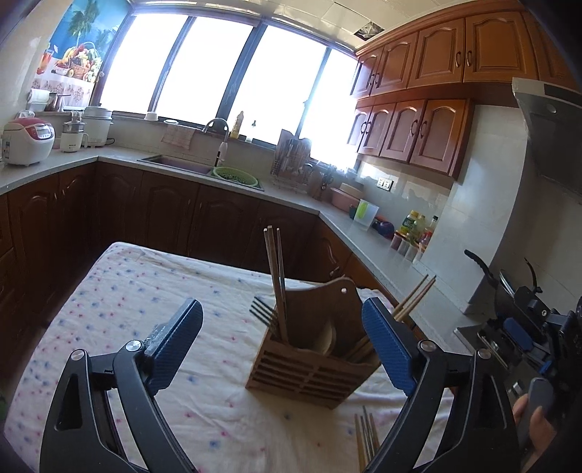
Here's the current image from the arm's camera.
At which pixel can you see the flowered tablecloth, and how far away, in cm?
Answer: (120,302), 30.5 cm
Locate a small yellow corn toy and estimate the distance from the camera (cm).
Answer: Not in this picture.
